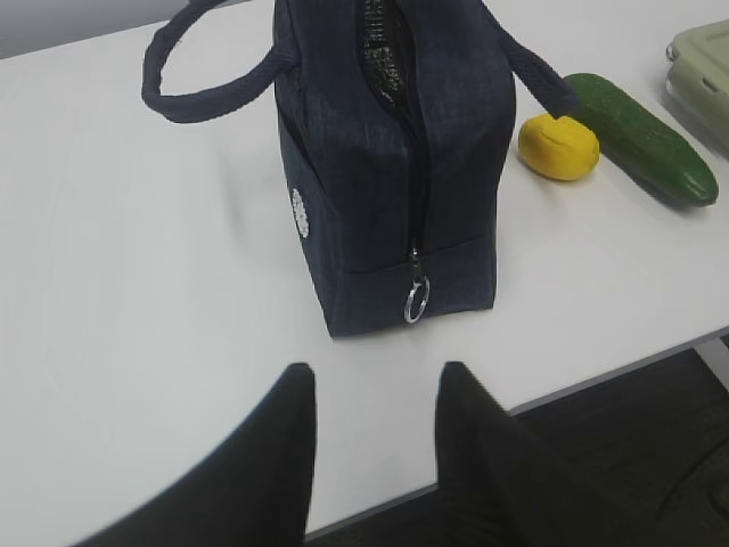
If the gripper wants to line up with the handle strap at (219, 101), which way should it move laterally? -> Left
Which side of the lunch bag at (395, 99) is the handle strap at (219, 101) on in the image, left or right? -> Left
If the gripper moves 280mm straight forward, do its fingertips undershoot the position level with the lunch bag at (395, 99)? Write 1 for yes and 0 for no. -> 0
